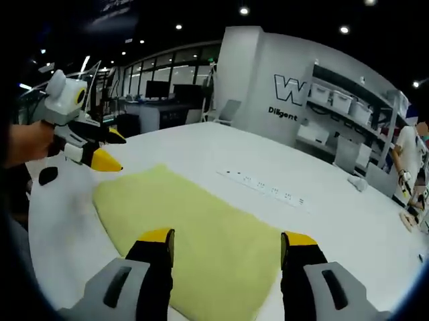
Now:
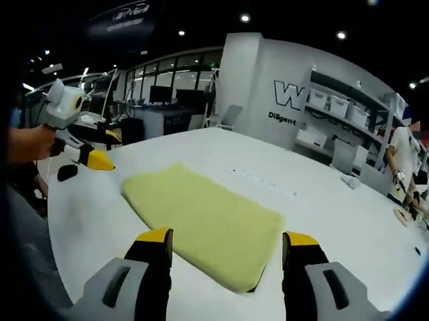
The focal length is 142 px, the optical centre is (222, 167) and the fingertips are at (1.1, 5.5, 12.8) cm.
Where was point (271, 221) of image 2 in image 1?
[271, 241]
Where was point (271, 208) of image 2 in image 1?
[271, 222]
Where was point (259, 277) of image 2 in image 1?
out of view
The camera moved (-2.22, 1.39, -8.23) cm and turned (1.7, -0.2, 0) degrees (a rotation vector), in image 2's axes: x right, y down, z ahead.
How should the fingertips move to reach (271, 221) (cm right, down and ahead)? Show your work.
Match in image 1: (271, 241)
Lens distortion: too large to triangulate
Depth by eye ~ 29.5 cm
Right of the camera ~ 11.1 cm
Down from the camera ~ 12.3 cm
Offset = (right, down, depth) - fingertips = (11.1, 12.3, 29.5) - (1.1, 5.5, 12.8) = (10.0, 6.8, 16.7) cm
Between the fingers? no
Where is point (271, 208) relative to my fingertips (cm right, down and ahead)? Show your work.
Match in image 1: (271, 222)
Lens distortion: too large to triangulate
Depth by eye ~ 34.5 cm
Right of the camera ~ 12.9 cm
Down from the camera ~ 10.7 cm
Offset = (right, down, depth) - fingertips = (12.9, 10.7, 34.5) - (1.1, 5.5, 12.8) = (11.8, 5.2, 21.7) cm
Between the fingers? no
